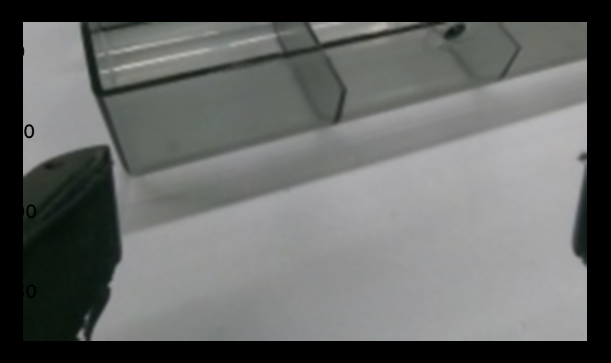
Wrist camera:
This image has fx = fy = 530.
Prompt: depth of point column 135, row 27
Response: About 17.3 cm

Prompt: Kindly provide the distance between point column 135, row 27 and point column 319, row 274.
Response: About 10.3 cm

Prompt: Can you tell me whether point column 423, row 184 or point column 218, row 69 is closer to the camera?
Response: Point column 218, row 69

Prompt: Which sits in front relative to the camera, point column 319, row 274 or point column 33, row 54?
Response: Point column 319, row 274

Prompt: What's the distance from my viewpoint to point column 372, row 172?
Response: About 16.1 cm

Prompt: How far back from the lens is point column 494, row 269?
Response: About 14.8 cm

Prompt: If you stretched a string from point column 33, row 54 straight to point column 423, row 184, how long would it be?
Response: About 13.7 cm

